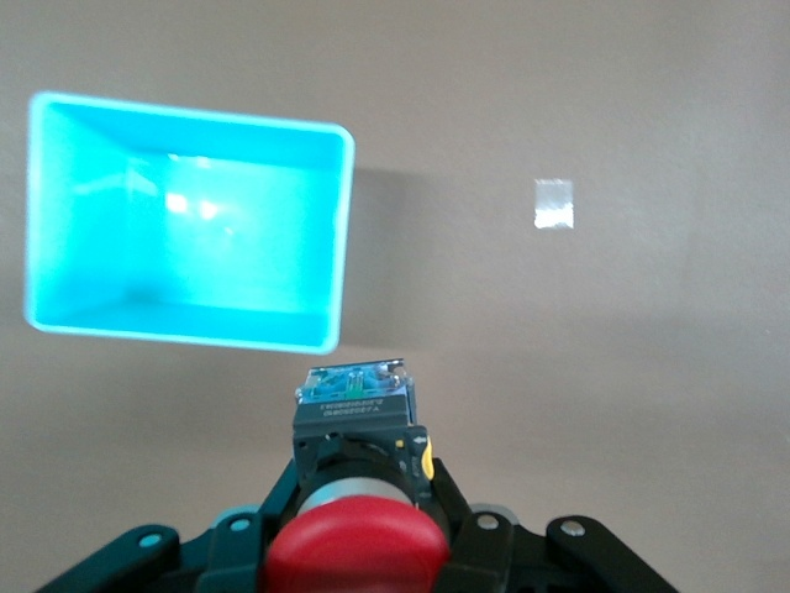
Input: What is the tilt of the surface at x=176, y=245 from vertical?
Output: 89 degrees
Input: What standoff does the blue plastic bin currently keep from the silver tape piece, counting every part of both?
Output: 4.6 inches
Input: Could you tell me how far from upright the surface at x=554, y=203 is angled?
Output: 90 degrees
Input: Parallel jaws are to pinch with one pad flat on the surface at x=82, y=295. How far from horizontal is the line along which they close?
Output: 7 degrees
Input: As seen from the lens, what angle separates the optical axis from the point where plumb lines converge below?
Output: 6 degrees
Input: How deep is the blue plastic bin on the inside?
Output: 2.7 inches
